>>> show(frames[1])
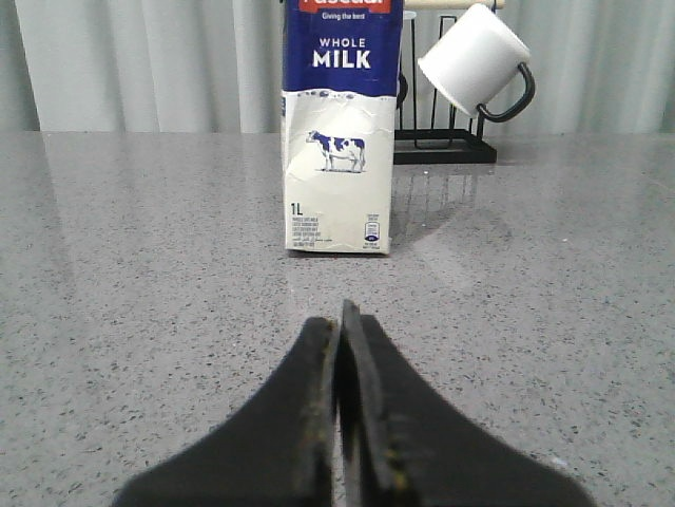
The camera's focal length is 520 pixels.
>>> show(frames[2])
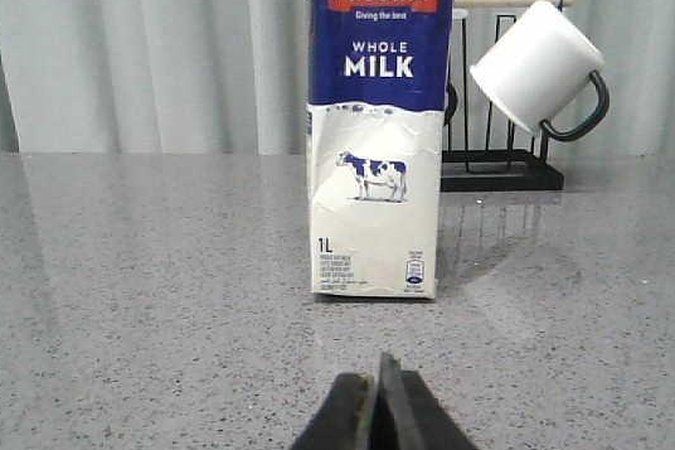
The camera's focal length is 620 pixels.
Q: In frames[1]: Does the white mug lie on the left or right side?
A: right
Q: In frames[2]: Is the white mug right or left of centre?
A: right
